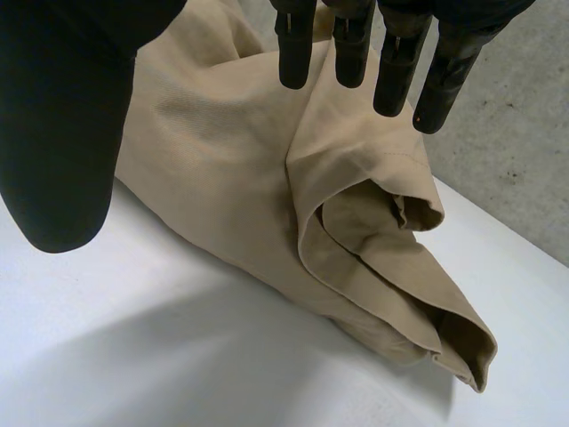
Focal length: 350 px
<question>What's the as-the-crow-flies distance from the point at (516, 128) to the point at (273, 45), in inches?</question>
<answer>about 22.3 in</answer>
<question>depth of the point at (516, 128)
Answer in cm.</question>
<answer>about 58.5 cm</answer>
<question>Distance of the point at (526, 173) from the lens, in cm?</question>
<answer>about 58.5 cm</answer>
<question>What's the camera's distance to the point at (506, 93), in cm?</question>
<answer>about 58.6 cm</answer>
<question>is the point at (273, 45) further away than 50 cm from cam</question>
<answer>yes</answer>
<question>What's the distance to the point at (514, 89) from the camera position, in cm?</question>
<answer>about 57.8 cm</answer>
